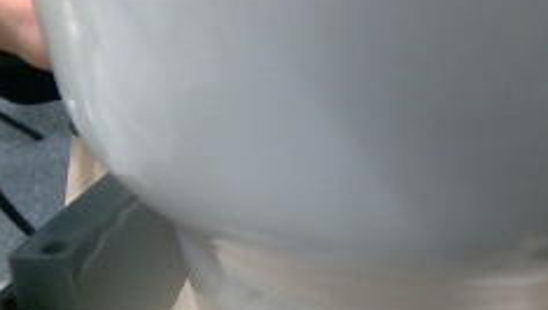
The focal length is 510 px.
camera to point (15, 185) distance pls Depth: 1479 millimeters.
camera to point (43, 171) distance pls Depth: 1516 millimeters.
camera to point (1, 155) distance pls Depth: 1605 millimeters.
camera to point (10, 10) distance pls Depth: 319 millimeters.
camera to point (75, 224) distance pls Depth: 76 millimeters.
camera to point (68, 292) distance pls Depth: 69 millimeters.
